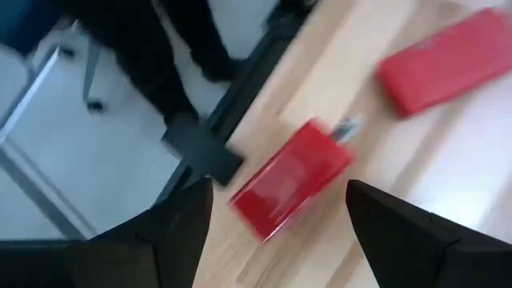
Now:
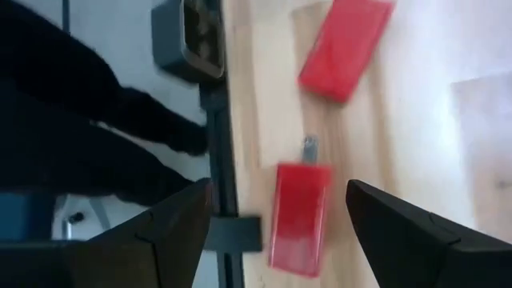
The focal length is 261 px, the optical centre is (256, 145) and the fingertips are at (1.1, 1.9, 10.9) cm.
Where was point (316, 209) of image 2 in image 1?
[313, 183]
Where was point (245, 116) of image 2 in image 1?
[300, 60]
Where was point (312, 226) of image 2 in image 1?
[299, 196]
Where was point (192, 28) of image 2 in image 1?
out of view
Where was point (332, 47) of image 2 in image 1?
[430, 58]
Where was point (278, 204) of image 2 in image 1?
[276, 161]
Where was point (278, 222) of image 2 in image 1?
[264, 174]
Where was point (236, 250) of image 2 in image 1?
[202, 170]
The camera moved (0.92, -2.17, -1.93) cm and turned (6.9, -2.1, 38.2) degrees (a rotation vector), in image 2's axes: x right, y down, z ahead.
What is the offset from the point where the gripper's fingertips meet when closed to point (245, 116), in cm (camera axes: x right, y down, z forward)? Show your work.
Match in image 1: (300, 60)
Lens distortion: small
Corrected for the turn = (300, 60) rotated by (-6.9, 2.1, -38.2) degrees = (257, 80)
Parallax in y = 80 − 116 = -36 px
Pixels from centre = 80 − 145 = -65 px
Depth = (focal length × move down − pixels from centre × move ahead) ÷ parallax = (261 × (-2.17) − (-65) × (-1.93)) ÷ (-36) = (-566.37 − 125.45) ÷ (-36) = -691.82 ÷ (-36) = 19.2 cm
Right of the camera = (x − centre x) × depth ÷ focal length = (245 − 256) × 19.2 ÷ 261 = -0.8 cm
Down from the camera = (y − centre y) × depth ÷ focal length = (116 − 145) × 19.2 ÷ 261 = -2.1 cm
From the fingertips = (right, down, depth) − fingertips = (-0.8, -2.1, 19.2) − (1.1, 1.9, 10.9) = (-1.9, -4.0, 8.3) cm
Would the fingertips close on that exact spot? no
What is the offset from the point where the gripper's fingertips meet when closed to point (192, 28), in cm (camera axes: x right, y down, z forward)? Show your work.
Match in image 1: out of view, so can't triangulate
Depth by eye ≈ 16.5 cm
Right of the camera = (x − centre x) × depth ÷ focal length = (192 − 256) × 16.5 ÷ 261 = -4.0 cm
Down from the camera = (y − centre y) × depth ÷ focal length = (28 − 145) × 16.5 ÷ 261 = -7.4 cm
From the fingertips = (right, down, depth) − fingertips = (-4.0, -7.4, 16.5) − (1.1, 1.9, 10.9) = (-5.1, -9.3, 5.6) cm
Would the fingertips close on that exact spot? no
